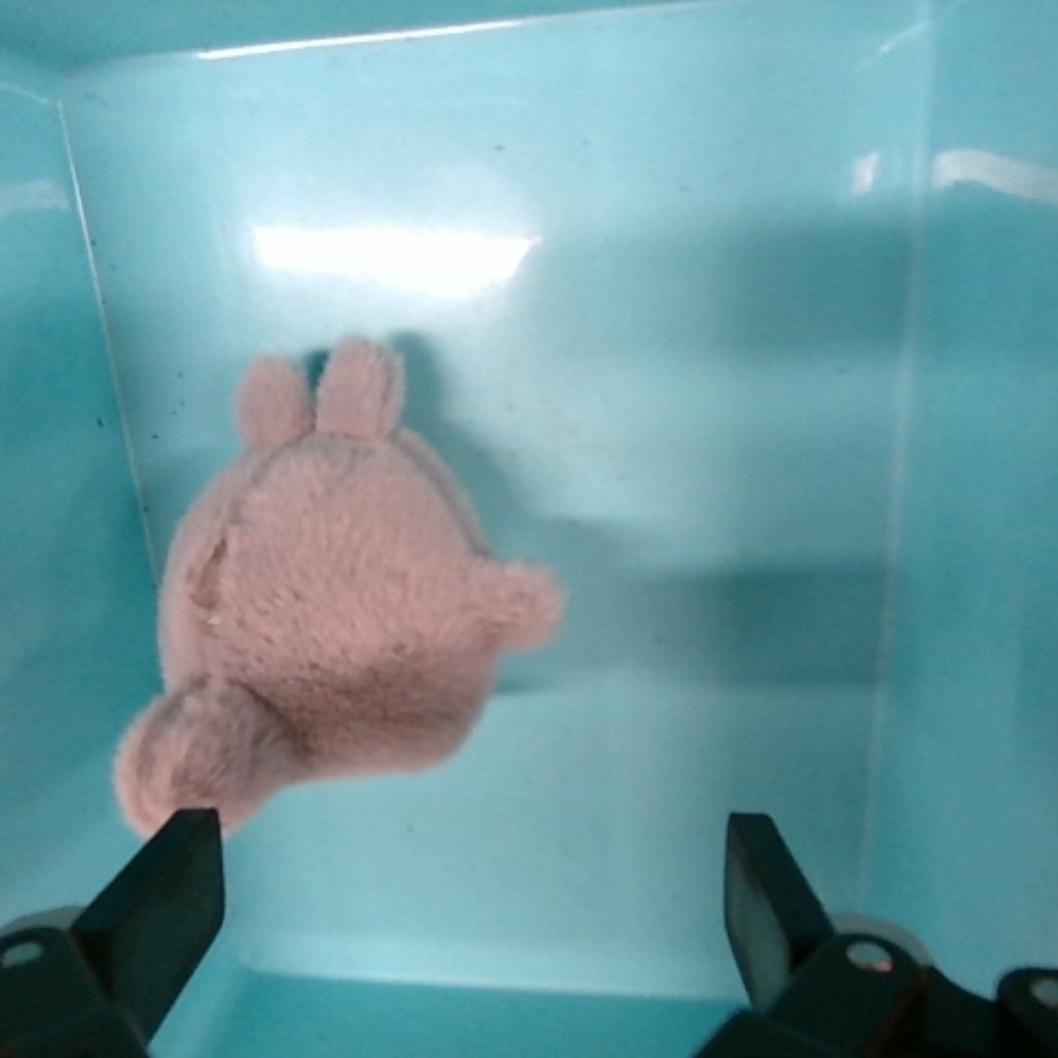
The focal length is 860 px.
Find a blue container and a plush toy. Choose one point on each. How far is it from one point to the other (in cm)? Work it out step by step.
Blue container: pixel (796, 309), depth ≈ 21.5 cm
Plush toy: pixel (340, 616), depth ≈ 18.2 cm
Difference across the image ≈ 13.1 cm
Depth difference = 21.5 - 18.2 = 3.3 cm
Total distance = √(difference across the image² + depth difference²) = √(13.1² + 3.3²) = 13.5 cm
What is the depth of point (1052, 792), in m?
0.16
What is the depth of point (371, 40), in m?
0.21
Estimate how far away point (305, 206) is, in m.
0.22
